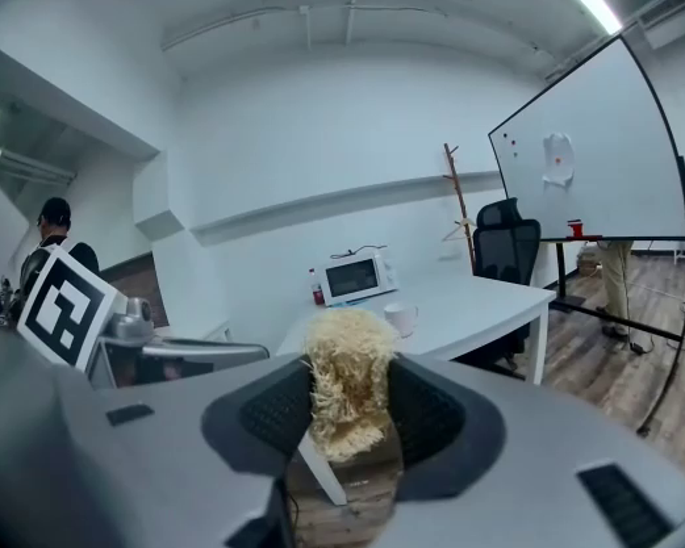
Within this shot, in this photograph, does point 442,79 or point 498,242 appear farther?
point 442,79

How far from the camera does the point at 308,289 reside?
1.544m

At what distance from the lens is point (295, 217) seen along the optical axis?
1487 millimetres

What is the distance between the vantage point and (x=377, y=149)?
133.8 centimetres

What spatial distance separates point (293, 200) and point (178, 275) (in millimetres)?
1092

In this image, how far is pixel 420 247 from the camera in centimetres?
156.4

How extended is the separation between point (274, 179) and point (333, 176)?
440 millimetres

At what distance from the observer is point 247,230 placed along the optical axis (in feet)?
4.837

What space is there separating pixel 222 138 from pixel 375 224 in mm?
1439

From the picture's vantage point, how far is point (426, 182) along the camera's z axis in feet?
4.959

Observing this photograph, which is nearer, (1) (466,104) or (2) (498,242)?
(2) (498,242)

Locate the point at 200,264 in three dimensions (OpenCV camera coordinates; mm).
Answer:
(-1118, -53, 1382)

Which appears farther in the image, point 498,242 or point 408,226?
point 408,226

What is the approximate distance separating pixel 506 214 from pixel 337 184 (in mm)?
1135

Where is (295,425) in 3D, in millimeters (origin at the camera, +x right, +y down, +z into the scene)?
(-24, 76, 87)

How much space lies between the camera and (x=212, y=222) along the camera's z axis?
1336 mm

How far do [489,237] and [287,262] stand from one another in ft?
4.761

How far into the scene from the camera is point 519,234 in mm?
841

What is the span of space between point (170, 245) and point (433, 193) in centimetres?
221.8

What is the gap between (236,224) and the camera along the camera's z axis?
57.60 inches

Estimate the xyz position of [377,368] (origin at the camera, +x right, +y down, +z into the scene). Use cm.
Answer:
(1.8, 5.1, 10.0)
